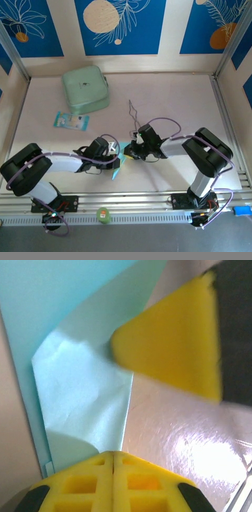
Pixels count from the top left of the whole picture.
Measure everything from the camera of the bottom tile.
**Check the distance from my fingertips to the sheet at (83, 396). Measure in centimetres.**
3.4

